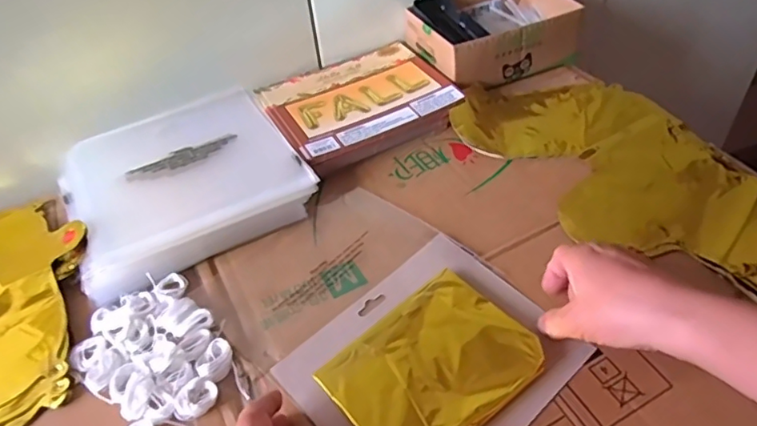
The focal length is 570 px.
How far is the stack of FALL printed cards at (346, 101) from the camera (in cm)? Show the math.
Edges: (284, 137), (440, 73)
Actual size ≈ 19.7 cm
Size in pixels = sqrt((440 - 284)^2 + (137 - 73)^2) = 169 px
Depth = focal length * actual size / size in pixels = 570 * 19.7 / 169 = 66.4 cm
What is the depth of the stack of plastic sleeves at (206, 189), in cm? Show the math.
Edges: (81, 281), (318, 177)
Actual size ≈ 26.6 cm
Size in pixels = sqrt((318 - 81)^2 + (281 - 177)^2) = 259 px
Depth = focal length * actual size / size in pixels = 570 * 26.6 / 259 = 58.5 cm
